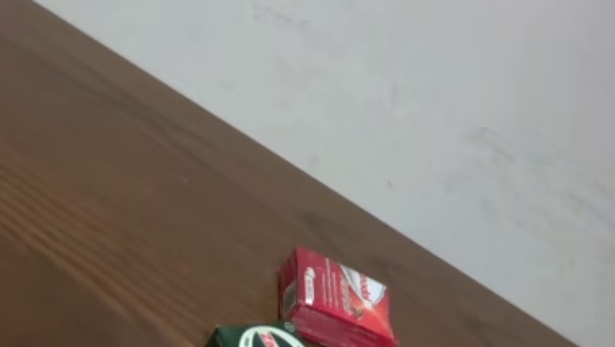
- So how far away from us is pixel [209, 202] in this picture?
A: 72.2 centimetres
B: 47.5 centimetres
- B
- In this picture, how far from the camera is pixel [457, 287]?
A: 59.9 centimetres
B: 266.1 centimetres
C: 126.3 centimetres
D: 560.6 centimetres
- A
- Estimate, in the real 3D scene, the distance from pixel [552, 344] to pixel [209, 202].
A: 42.4 centimetres
B: 88.2 centimetres
- A
- How far away does pixel [461, 64] sit from the point where this was shot?
A: 267.2 centimetres
B: 56.7 centimetres
C: 123.1 centimetres
- B
- Camera-to-pixel [241, 157] range?
A: 227.0 centimetres
B: 58.7 centimetres
C: 29.9 centimetres
D: 115.5 centimetres
- B
- For this image, determine the depth of pixel [552, 344].
A: 451.4 centimetres
B: 118.0 centimetres
C: 230.8 centimetres
D: 60.3 centimetres
- D
- Using depth, how far is pixel [457, 287] from pixel [311, 225]?
A: 7.8 centimetres
B: 19.2 centimetres
C: 12.2 centimetres
D: 30.0 centimetres
- B
